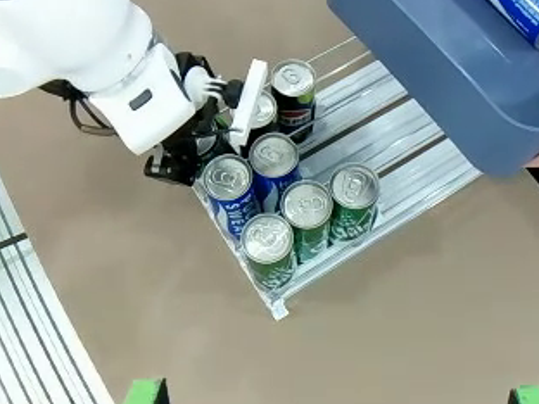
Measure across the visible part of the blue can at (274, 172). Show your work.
True span ≈ 4.4 cm
Endpoints: (255, 174), (298, 170)
Apparent span = √((298 − 255)² + (174 − 170)²) = 43 px
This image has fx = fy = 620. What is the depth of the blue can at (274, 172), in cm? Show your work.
Distance from the camera = focal length × true span / apparent span = 620 × 4.4 / 43 = 63.4 cm
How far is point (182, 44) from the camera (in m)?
0.85
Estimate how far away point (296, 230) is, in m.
0.63
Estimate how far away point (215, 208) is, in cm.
65.9
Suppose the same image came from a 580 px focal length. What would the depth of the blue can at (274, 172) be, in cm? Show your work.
Distance from the camera = focal length × true span / apparent span = 580 × 4.4 / 43 = 59.3 cm
